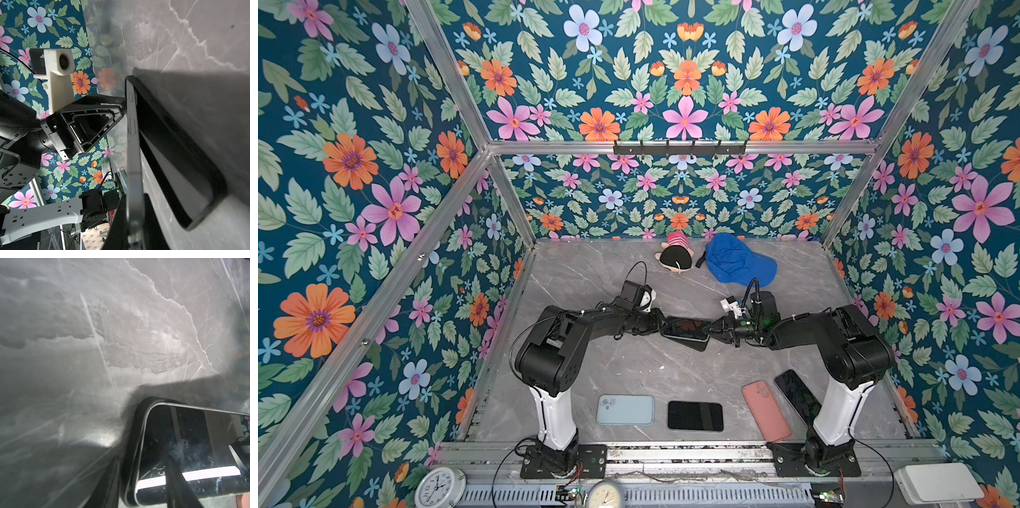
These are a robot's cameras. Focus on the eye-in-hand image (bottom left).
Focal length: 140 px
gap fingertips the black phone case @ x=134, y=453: 1 cm.
